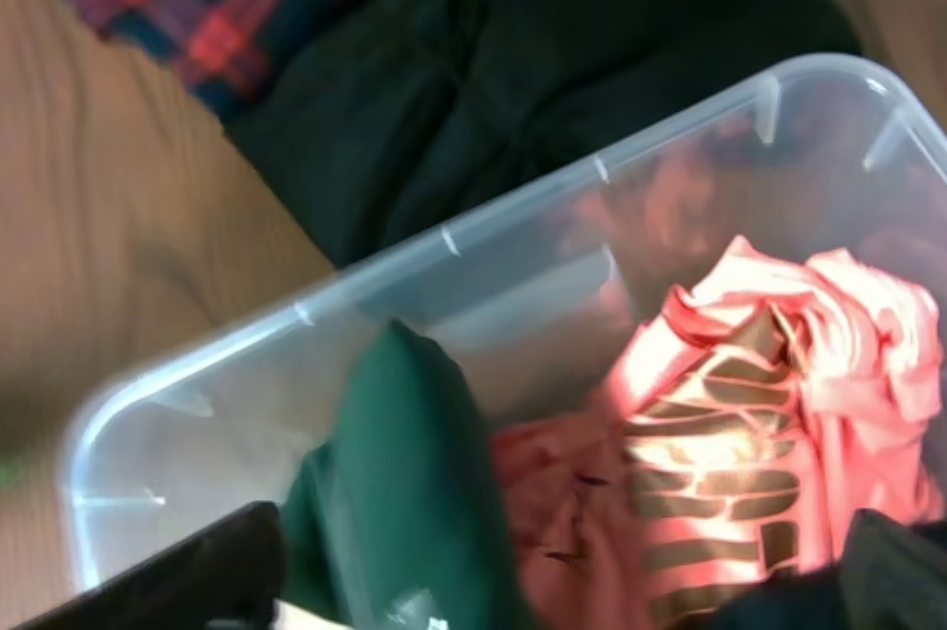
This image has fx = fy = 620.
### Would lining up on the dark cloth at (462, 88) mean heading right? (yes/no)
No.

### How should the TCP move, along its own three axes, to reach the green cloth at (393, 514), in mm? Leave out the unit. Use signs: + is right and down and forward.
-46, 43, 59

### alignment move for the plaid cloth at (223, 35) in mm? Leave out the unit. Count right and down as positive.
-194, -80

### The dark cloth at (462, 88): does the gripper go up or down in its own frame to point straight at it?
up

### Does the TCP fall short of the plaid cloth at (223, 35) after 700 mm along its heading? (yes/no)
No.

